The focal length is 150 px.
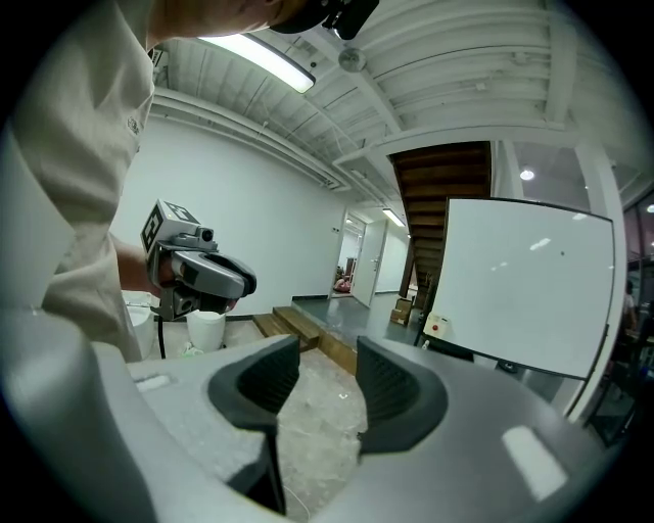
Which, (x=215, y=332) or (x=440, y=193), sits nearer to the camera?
(x=215, y=332)

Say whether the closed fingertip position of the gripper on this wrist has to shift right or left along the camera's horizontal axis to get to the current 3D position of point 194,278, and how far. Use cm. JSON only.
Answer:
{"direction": "left", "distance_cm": 12.9}

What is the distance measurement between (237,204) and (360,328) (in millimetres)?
2479

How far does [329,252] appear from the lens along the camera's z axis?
3.194m

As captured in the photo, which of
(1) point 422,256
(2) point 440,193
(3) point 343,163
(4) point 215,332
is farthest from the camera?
(1) point 422,256

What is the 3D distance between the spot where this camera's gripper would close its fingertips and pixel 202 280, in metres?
0.127

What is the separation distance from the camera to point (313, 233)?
2.846 m

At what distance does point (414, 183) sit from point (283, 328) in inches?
113.09

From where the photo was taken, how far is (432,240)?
259.1 centimetres

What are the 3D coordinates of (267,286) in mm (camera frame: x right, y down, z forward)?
(-974, 415, 2360)

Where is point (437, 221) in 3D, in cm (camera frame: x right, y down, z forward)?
(179.4, -64.7, 216.4)

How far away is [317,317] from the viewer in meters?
2.231

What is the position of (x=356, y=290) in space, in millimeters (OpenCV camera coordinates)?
(736, 782, 3939)

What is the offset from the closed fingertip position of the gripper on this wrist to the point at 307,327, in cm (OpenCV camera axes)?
(-28.0, 86.8, 190.9)

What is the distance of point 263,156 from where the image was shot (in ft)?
6.626

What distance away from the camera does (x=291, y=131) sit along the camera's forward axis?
1.838m

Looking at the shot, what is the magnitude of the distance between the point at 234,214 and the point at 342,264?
139.89 inches

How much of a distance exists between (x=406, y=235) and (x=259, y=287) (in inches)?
198.73

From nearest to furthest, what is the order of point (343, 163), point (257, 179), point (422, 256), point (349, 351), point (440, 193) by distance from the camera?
point (349, 351) < point (440, 193) < point (257, 179) < point (343, 163) < point (422, 256)

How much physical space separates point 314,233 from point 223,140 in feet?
6.952

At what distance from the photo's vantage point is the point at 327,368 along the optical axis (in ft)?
4.960

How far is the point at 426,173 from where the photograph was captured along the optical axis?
1739 mm

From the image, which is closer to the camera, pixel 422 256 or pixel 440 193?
pixel 440 193

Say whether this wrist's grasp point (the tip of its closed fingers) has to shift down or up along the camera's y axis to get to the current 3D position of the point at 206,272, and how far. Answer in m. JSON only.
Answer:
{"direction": "up", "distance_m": 0.041}

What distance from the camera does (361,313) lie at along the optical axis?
2.813 m

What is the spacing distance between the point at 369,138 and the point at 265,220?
1.925 meters

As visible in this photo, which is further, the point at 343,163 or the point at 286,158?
the point at 343,163
